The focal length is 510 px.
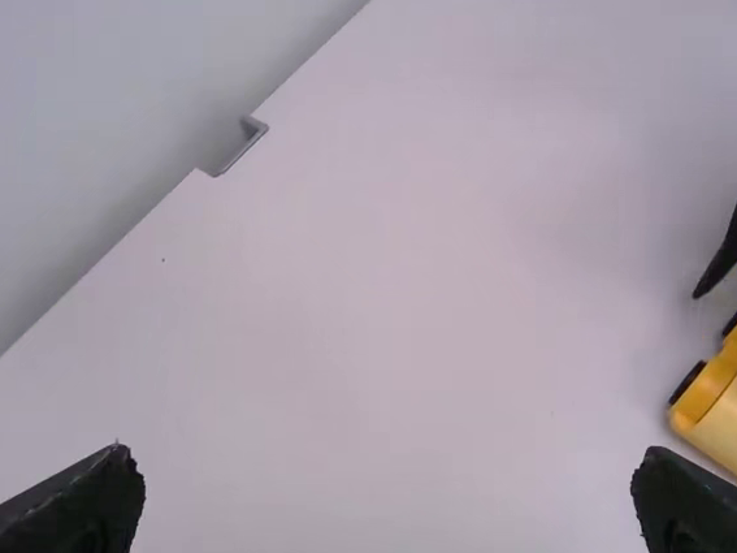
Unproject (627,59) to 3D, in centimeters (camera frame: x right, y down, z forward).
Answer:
(19.6, -16.4, 38.1)

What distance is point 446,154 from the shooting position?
378 millimetres

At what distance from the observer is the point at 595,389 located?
26.7 centimetres

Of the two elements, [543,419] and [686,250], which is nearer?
[543,419]

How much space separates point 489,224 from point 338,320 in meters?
0.118

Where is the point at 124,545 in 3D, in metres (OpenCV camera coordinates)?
(-0.043, 0.048, 0.089)

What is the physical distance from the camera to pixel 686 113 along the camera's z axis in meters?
0.342

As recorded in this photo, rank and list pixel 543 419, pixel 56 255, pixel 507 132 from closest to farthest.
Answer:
pixel 543 419 → pixel 507 132 → pixel 56 255

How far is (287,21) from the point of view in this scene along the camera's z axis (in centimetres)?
47.1

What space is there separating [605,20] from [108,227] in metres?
0.445

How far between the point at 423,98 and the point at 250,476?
1.013 ft

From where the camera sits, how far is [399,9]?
484 millimetres

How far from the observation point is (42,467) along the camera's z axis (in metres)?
0.329

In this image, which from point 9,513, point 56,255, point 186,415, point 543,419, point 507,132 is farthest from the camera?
point 56,255

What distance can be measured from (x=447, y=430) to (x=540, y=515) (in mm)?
62

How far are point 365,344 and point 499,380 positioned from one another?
0.275ft

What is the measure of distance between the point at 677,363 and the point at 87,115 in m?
0.427

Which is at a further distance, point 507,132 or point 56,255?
point 56,255

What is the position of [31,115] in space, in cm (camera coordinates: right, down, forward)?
(-23.3, -11.2, 35.8)

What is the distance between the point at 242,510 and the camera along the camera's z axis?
28.1 centimetres

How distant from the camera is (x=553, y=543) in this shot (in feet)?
0.775

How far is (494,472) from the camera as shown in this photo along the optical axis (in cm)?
25.9

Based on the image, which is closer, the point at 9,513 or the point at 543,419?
the point at 9,513
